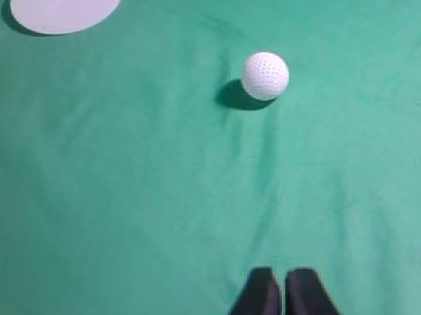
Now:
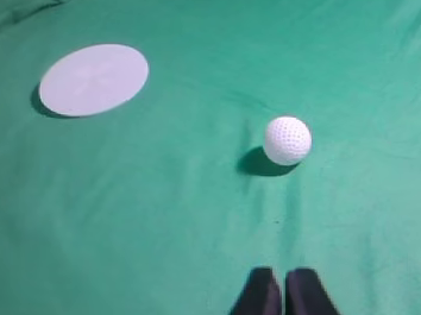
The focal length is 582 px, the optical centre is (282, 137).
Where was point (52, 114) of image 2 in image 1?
[25, 31]
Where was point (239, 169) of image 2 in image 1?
[217, 101]
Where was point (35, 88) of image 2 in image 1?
[5, 0]
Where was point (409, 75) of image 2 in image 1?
[387, 12]
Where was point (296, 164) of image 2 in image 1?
[273, 99]
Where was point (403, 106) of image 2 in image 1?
[380, 45]
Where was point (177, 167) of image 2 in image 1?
[156, 95]
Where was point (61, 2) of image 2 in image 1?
out of view
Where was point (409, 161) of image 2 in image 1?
[382, 101]
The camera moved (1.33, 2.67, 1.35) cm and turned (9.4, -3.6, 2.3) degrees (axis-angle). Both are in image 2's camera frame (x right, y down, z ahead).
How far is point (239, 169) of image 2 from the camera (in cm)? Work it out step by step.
Same point in image 1: (217, 101)
Lens distortion: small
Corrected for the turn = (217, 101) rotated by (-9.4, 3.6, -2.3) degrees = (254, 199)
Shift in y = 199 - 169 = 30 px
Pixels from centre = 199 - 137 = 62 px
Depth = (focal length × move down - pixels from centre × move ahead) / shift = (582 × 2.67 - 62 × 1.35) / 30 = (1553.94 - 83.7) / 30 = 1470.24 / 30 = 49.0 cm
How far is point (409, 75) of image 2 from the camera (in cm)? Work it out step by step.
Same point in image 1: (387, 12)
Lens distortion: small
Corrected for the turn = (387, 12) rotated by (-9.4, 3.6, -2.3) degrees = (419, 104)
Shift in y = 104 - 75 = 29 px
Pixels from centre = 104 - 137 = -33 px
Depth = (focal length × move down - pixels from centre × move ahead) / shift = (582 × 2.67 - (-33) × 1.35) / 29 = (1553.94 - (-44.55)) / 29 = 1598.49 / 29 = 55.1 cm
